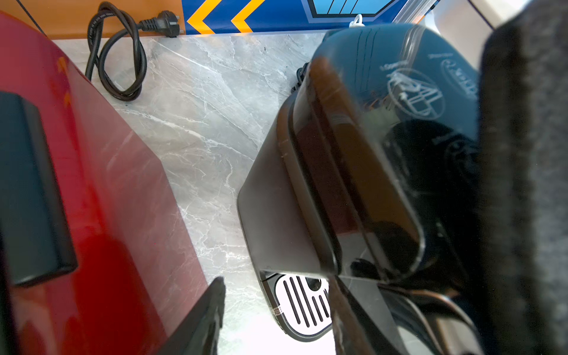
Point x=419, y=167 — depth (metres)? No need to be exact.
0.07 m
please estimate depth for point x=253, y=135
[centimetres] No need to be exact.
33 cm
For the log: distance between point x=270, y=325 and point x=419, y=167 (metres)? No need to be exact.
0.26 m
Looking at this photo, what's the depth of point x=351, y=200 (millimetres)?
79 mm
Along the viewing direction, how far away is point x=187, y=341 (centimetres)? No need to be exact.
6 cm
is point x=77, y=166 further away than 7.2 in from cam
no
